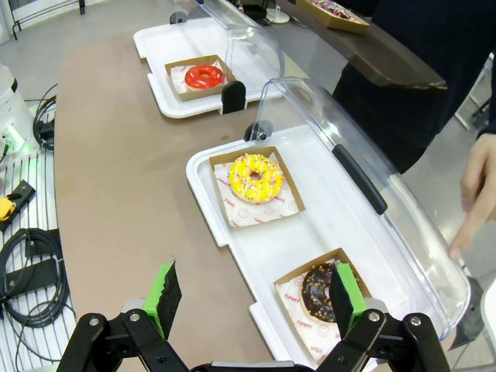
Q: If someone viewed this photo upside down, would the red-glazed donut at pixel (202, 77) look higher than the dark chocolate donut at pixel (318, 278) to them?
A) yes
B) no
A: B
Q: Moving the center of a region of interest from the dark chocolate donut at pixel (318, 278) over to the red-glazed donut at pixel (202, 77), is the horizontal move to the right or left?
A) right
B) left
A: B
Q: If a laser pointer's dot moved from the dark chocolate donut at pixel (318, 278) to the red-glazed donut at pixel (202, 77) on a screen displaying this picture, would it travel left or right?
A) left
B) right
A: A
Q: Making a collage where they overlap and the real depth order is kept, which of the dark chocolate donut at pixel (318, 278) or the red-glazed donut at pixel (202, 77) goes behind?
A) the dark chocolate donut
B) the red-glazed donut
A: B
